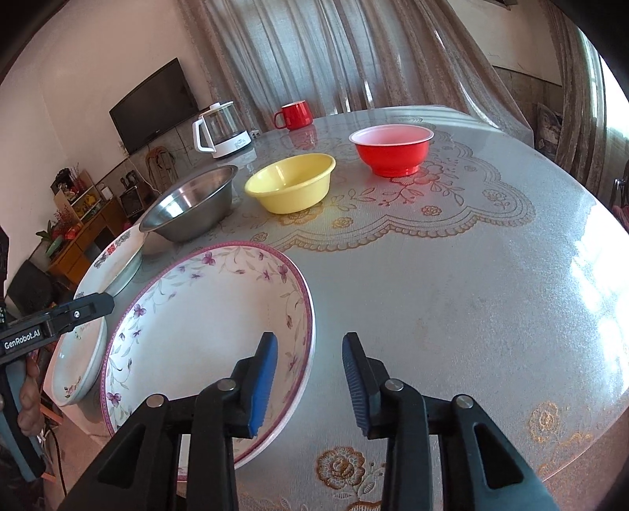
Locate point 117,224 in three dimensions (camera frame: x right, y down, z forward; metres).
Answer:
(-2.311, -0.611, 2.201)

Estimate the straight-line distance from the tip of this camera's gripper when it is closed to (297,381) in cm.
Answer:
2.4

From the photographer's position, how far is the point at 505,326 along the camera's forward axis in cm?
12.0

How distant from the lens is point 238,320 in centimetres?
18.3

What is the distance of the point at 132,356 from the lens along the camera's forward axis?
0.179 m

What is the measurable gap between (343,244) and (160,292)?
7.62 inches

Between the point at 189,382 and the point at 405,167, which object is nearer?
the point at 189,382

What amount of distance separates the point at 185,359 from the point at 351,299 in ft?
0.461

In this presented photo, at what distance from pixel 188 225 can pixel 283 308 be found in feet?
0.635

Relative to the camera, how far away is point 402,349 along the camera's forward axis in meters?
0.137

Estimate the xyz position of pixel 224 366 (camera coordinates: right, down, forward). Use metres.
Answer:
(-0.061, 0.066, 0.157)

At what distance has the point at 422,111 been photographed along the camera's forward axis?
557mm

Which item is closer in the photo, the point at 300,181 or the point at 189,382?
the point at 189,382

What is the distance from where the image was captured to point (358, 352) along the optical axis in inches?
3.78

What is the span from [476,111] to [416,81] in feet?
1.549

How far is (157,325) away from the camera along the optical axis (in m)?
0.203

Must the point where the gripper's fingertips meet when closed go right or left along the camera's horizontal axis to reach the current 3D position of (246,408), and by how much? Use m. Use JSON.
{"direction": "left", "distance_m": 0.021}

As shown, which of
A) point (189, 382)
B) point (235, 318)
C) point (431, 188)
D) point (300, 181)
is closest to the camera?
point (189, 382)

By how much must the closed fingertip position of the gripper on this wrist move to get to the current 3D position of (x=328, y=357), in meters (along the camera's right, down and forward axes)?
(0.012, 0.016, 0.019)

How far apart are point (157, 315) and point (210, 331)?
8.0 cm

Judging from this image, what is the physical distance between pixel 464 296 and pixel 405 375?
0.074 m

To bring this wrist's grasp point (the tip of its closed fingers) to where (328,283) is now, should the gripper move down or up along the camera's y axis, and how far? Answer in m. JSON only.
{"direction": "up", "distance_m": 0.029}

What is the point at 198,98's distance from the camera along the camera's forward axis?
4.895 ft

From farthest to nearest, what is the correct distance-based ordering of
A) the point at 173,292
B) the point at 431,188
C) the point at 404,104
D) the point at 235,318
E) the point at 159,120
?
the point at 159,120 → the point at 404,104 → the point at 431,188 → the point at 173,292 → the point at 235,318

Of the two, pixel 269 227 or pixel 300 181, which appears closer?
pixel 269 227

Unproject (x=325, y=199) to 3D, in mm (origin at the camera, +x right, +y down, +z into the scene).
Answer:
(20, -94, 290)

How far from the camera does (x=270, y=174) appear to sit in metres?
0.316
